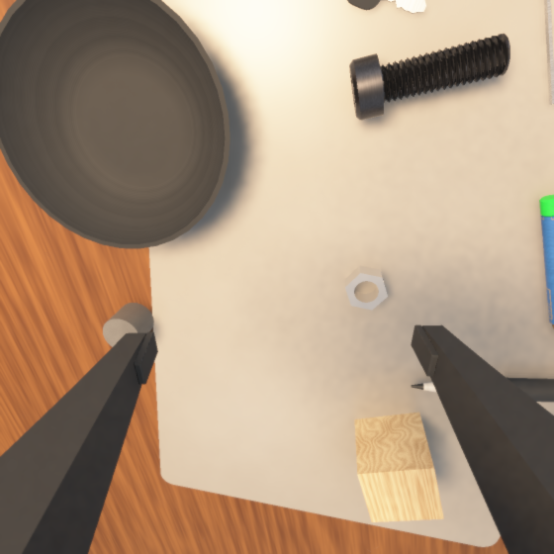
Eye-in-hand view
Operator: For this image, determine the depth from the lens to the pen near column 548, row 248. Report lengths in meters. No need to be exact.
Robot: 0.24
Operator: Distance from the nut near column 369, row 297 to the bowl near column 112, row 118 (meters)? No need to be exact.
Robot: 0.21
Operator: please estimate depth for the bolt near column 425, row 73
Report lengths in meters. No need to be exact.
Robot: 0.20
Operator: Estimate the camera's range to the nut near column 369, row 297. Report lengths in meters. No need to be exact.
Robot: 0.27
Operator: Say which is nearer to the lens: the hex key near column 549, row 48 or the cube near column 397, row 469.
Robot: hex key
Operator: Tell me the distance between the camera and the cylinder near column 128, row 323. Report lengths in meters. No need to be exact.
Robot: 0.29
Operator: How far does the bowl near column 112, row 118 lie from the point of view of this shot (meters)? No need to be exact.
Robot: 0.25
